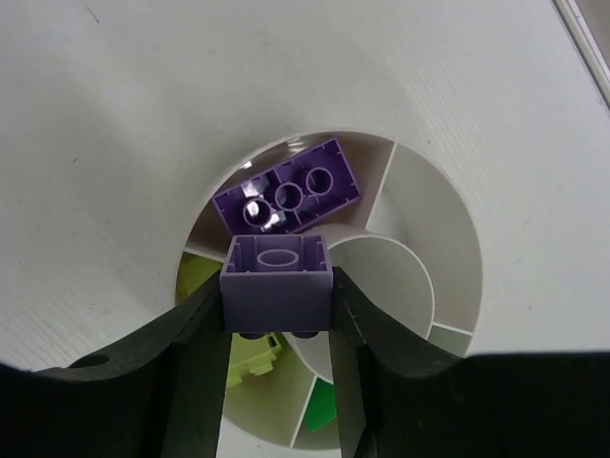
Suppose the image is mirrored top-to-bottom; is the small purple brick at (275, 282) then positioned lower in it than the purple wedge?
No.
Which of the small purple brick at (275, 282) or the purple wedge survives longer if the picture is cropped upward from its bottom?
The purple wedge.
